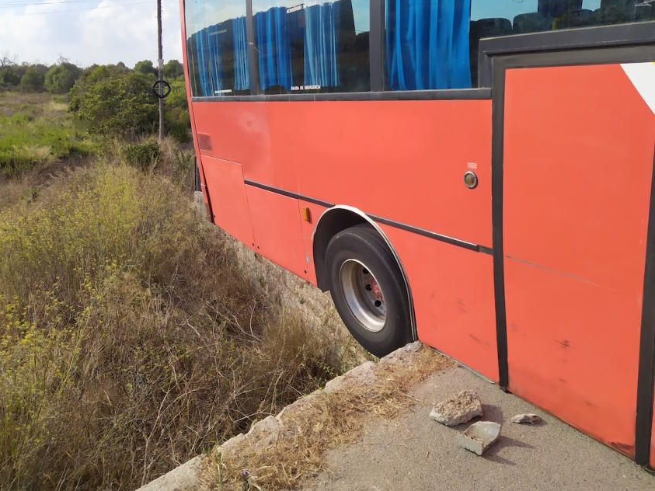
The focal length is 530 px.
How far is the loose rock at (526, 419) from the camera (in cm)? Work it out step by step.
Opposite edges: (510, 419), (542, 419)
Real size ≈ 16.5 cm
Size in pixels = 542 - 510 = 32 px
Distance = focal length · real size / size in pixels = 530 · 16.5 / 32 = 273.3 cm
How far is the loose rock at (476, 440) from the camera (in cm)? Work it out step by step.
Opposite edges: (465, 449), (494, 421)
Real size ≈ 19.9 cm
Size in pixels = √((494 - 465)² + (449 - 421)²) = 40 px
Distance = focal length · real size / size in pixels = 530 · 19.9 / 40 = 263.7 cm
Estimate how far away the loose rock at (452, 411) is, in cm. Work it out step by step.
Opposite edges: (432, 419), (480, 399)
Real size ≈ 27.8 cm
Size in pixels = √((480 - 432)² + (419 - 399)²) = 52 px
Distance = focal length · real size / size in pixels = 530 · 27.8 / 52 = 283.3 cm
